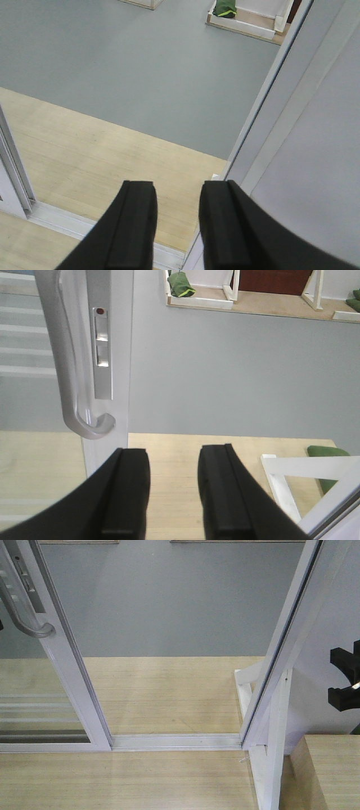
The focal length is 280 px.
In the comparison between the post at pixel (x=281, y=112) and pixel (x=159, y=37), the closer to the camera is the post at pixel (x=281, y=112).
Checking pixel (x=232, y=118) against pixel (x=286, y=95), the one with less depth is pixel (x=286, y=95).
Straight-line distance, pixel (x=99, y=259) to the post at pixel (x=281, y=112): 42.2 cm.
